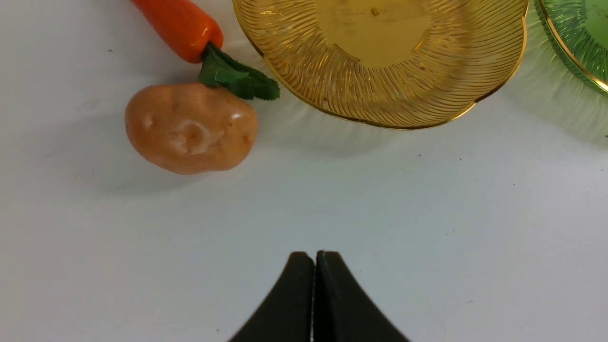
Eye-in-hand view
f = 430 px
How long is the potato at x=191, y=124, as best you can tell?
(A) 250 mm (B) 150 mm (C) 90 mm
(C) 90 mm
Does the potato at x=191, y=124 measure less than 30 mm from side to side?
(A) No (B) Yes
(A) No
